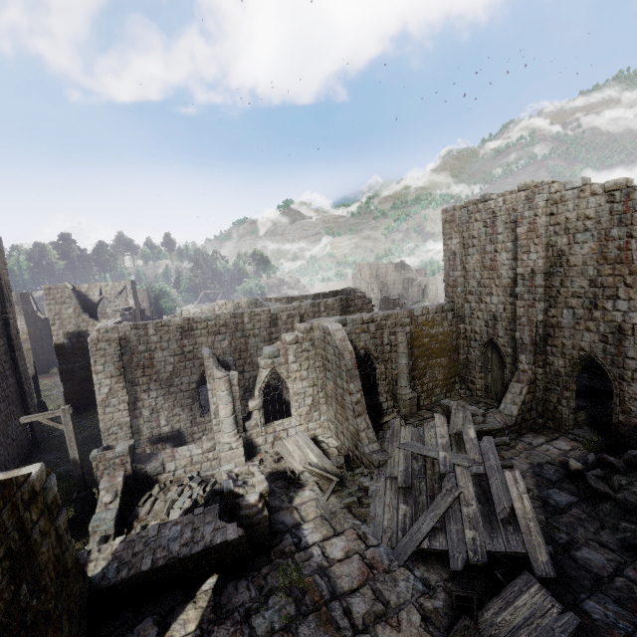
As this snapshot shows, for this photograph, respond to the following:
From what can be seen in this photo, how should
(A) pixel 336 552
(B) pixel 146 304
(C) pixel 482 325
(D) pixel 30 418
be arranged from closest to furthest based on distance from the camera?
(A) pixel 336 552, (D) pixel 30 418, (C) pixel 482 325, (B) pixel 146 304

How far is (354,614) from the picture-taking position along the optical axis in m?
7.97

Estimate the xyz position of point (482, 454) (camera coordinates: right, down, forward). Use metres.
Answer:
(5.92, 4.91, 11.52)

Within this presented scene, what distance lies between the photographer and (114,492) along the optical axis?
12.1 meters

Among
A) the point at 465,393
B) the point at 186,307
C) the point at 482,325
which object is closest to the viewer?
the point at 482,325

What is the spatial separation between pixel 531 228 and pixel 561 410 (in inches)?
351

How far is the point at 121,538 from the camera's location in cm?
948

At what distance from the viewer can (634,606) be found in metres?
7.65

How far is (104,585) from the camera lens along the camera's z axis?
8.42m

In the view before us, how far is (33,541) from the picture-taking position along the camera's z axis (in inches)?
239

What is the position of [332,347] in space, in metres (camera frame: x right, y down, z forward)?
(0.68, 1.38, 14.95)

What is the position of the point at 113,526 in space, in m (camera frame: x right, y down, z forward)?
(-7.06, 7.17, 11.00)

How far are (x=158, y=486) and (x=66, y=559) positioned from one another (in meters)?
6.19

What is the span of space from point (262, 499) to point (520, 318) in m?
14.8

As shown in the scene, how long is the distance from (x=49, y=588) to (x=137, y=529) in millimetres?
5189

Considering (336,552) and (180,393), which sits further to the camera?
(180,393)

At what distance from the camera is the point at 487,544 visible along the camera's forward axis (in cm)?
894

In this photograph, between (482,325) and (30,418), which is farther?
(482,325)

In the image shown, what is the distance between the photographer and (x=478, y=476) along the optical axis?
10.8 m

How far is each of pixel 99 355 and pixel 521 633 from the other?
18.1m

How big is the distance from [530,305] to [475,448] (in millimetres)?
8218

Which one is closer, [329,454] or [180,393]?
[329,454]

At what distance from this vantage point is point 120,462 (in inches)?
517
